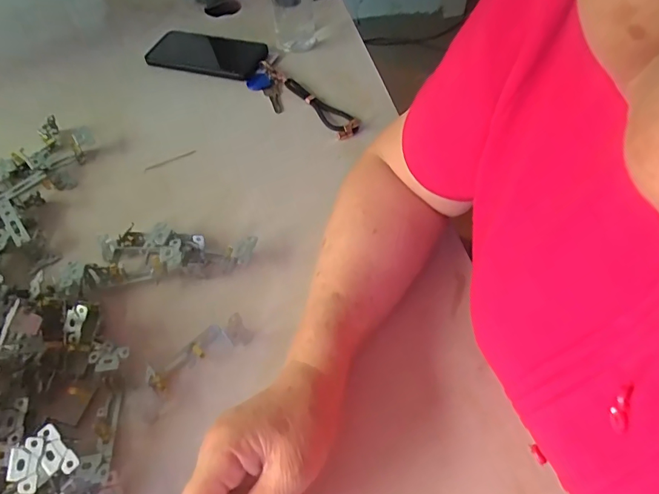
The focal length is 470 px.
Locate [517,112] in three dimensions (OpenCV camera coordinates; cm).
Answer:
(10.5, -7.6, 26.1)

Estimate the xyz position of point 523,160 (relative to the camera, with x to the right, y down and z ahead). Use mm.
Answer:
(111, -49, 265)

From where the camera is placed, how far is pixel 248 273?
44.8 centimetres

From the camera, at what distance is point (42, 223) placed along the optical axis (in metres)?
0.498

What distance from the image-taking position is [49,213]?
0.508 metres

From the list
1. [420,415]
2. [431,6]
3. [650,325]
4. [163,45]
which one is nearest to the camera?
[650,325]

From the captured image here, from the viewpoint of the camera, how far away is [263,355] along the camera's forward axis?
405 millimetres

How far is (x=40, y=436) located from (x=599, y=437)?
1.074 feet

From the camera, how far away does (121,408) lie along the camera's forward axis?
0.374 m

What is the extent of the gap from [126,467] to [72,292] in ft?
0.531

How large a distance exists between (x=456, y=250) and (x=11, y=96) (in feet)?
2.318

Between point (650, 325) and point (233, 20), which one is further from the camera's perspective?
point (233, 20)

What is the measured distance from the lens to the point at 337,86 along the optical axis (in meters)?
0.627

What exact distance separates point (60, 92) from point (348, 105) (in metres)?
0.446

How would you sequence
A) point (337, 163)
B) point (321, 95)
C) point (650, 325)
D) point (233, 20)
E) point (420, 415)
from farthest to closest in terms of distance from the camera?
point (233, 20), point (321, 95), point (337, 163), point (420, 415), point (650, 325)

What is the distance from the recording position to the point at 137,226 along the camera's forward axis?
1.550ft

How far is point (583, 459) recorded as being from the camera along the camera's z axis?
0.244m

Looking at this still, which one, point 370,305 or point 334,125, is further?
point 334,125

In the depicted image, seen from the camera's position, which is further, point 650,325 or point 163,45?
point 163,45

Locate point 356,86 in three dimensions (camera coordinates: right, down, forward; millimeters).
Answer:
(36, -217, 629)

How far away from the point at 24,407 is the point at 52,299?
3.70 inches

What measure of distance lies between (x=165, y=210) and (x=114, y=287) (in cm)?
9.9

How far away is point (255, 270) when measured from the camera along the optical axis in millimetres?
451
